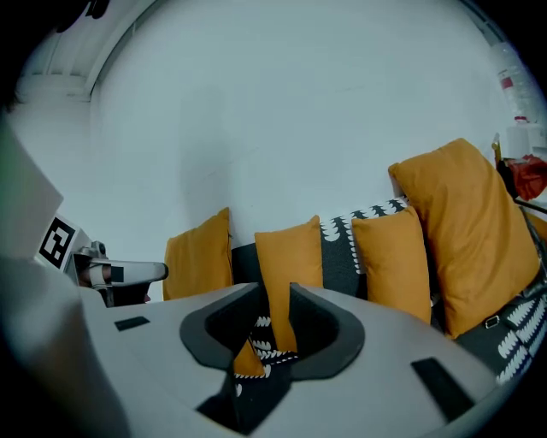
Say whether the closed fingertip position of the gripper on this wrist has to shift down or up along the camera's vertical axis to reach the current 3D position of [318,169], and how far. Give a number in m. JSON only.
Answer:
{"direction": "up", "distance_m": 0.199}

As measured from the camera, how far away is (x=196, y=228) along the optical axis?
41.2cm

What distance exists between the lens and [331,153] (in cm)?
32.5

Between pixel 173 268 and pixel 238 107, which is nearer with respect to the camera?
pixel 238 107

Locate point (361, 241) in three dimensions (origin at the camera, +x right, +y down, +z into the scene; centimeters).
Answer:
(21.0, 5.1, 27.7)

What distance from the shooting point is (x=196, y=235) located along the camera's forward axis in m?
0.384

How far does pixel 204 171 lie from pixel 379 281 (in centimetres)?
60.0

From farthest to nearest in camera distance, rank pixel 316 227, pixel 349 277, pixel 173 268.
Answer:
pixel 173 268 > pixel 349 277 > pixel 316 227

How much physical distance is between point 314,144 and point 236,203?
1.007 ft

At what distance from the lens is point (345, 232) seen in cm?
33.7

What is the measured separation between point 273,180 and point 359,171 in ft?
0.840

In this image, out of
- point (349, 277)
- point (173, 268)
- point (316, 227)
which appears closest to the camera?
point (316, 227)

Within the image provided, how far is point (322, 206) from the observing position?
381 millimetres

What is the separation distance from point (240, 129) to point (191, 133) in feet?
0.652

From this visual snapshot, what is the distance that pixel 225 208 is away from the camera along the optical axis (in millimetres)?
433

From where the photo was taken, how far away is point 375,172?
1.028 ft

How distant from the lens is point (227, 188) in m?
0.419

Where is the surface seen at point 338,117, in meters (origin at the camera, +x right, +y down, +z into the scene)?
(0.176, -0.288, 0.284)

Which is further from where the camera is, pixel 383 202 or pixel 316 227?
pixel 383 202

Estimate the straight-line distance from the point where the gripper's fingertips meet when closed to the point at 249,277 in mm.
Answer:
365

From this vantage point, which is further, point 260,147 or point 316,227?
point 260,147

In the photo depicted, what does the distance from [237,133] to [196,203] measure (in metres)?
0.301

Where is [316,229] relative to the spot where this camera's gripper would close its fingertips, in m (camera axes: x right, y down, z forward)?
(0.102, -0.032, 0.181)

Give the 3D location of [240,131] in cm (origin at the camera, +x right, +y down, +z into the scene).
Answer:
(-10.6, -27.5, 34.6)

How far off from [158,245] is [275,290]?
0.763m

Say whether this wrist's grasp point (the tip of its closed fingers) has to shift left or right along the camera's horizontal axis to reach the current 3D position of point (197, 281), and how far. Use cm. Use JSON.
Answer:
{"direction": "left", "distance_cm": 20.7}

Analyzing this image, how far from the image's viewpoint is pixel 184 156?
40.2 cm
